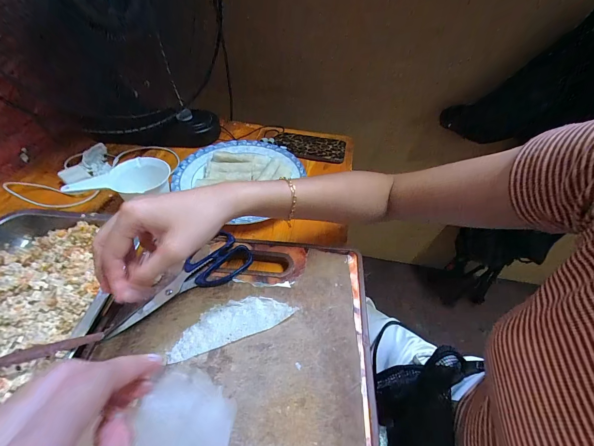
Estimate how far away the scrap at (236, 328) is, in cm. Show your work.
Opposite edges: (167, 357), (298, 308)
Actual span across the line of sight ≈ 16.0 cm
Span in the image = √((298 − 167)² + (357 − 308)²) = 140 px
Focal length ≈ 280 px
Depth = focal length × actual span / span in the image = 280 × 16.0 / 140 = 32.0 cm
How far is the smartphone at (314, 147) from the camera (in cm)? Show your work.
Opposite edges: (273, 141), (345, 151)
Actual span across the line of sight ≈ 15.5 cm
Span in the image = √((345 − 273)² + (151 − 141)²) = 73 px
Depth = focal length × actual span / span in the image = 280 × 15.5 / 73 = 59.5 cm
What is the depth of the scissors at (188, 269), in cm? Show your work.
Opposite edges: (102, 339), (235, 241)
Actual span across the line of sight ≈ 20.4 cm
Span in the image = √((235 − 102)² + (339 − 241)²) = 165 px
Depth = focal length × actual span / span in the image = 280 × 20.4 / 165 = 34.6 cm
